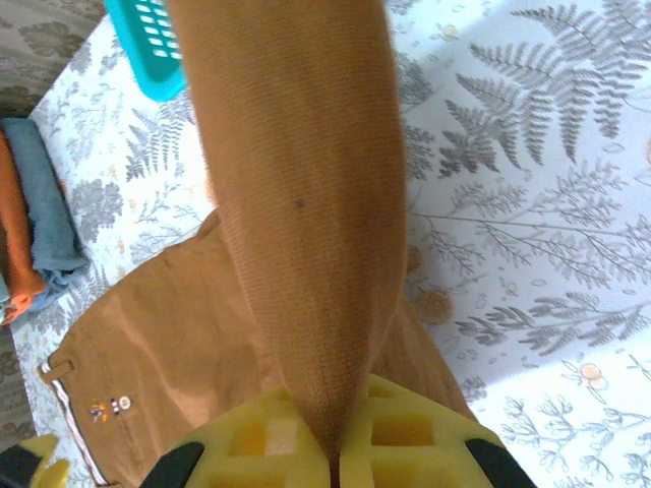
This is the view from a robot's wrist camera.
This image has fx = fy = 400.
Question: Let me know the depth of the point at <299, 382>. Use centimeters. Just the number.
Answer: 6.9

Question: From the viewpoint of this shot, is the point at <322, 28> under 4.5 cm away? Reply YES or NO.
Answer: NO

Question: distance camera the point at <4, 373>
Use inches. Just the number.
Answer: 29.9

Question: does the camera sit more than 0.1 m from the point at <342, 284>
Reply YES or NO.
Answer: NO

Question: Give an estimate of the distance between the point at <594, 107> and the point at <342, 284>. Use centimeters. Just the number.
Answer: 24.2

